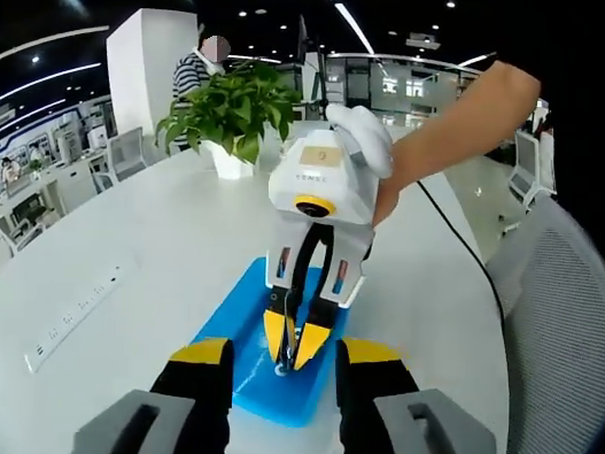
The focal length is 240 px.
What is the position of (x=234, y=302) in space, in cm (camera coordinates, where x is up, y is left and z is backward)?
(-8.1, 7.1, -24.1)

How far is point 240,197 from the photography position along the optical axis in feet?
1.867

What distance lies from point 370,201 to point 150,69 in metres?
3.355

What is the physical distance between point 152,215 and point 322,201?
52.8 cm

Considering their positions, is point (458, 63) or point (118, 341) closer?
point (118, 341)

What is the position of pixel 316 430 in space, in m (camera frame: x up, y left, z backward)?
(-0.178, -0.017, -0.158)

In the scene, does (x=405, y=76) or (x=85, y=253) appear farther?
(x=405, y=76)

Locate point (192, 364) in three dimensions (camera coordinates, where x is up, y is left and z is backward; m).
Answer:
(-0.053, 0.041, -0.075)

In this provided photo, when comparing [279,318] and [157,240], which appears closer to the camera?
[279,318]

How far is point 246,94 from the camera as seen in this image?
1.610 ft

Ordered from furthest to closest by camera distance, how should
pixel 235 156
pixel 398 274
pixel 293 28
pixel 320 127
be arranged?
pixel 293 28
pixel 320 127
pixel 235 156
pixel 398 274

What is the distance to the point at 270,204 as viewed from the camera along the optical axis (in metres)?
0.530

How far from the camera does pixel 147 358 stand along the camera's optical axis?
20.9cm

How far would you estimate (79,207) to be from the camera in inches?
24.19

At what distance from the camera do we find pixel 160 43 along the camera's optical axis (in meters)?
2.048

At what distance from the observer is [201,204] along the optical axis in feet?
1.801

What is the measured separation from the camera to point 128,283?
312 mm

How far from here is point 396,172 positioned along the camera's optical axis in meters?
0.221

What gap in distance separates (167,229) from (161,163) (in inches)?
27.11

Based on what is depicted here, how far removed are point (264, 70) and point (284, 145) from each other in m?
0.244

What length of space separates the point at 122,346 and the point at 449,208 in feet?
2.147

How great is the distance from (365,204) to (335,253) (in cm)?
5.5

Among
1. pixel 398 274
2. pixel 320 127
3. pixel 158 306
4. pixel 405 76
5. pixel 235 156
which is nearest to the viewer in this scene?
pixel 158 306
